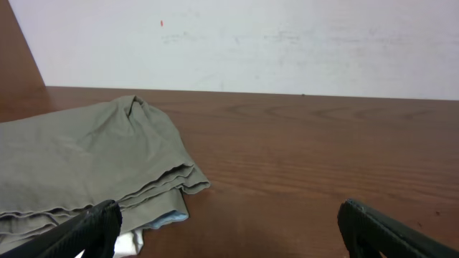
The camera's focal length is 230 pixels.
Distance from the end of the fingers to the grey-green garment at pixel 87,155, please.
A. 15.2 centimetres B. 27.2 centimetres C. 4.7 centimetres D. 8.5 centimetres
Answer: B. 27.2 centimetres
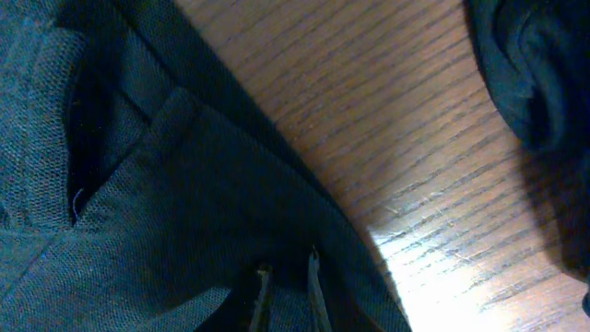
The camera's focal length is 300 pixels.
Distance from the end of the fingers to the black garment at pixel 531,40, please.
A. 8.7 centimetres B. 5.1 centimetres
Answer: A. 8.7 centimetres
